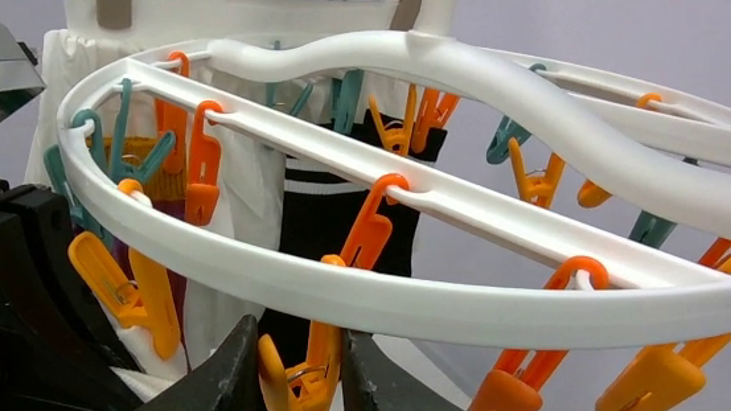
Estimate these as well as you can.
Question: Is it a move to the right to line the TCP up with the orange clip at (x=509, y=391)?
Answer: Yes.

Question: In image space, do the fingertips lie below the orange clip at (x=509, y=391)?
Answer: No.

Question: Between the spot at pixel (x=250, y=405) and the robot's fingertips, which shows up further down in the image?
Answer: The spot at pixel (x=250, y=405).

